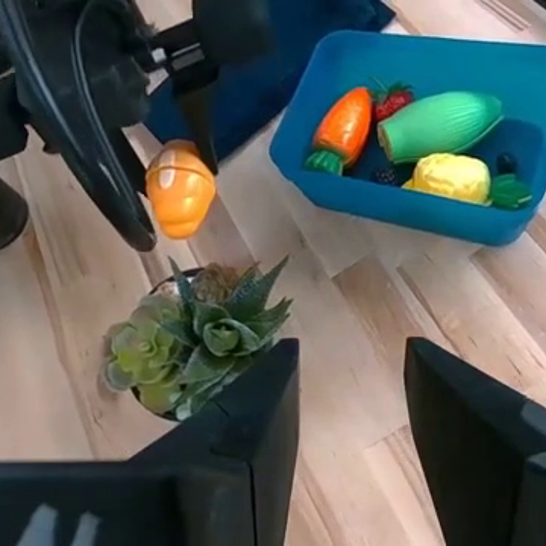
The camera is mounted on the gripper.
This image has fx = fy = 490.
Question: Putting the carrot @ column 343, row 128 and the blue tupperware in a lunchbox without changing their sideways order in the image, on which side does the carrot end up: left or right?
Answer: left

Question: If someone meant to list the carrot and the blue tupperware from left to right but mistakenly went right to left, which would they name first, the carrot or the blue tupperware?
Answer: the blue tupperware

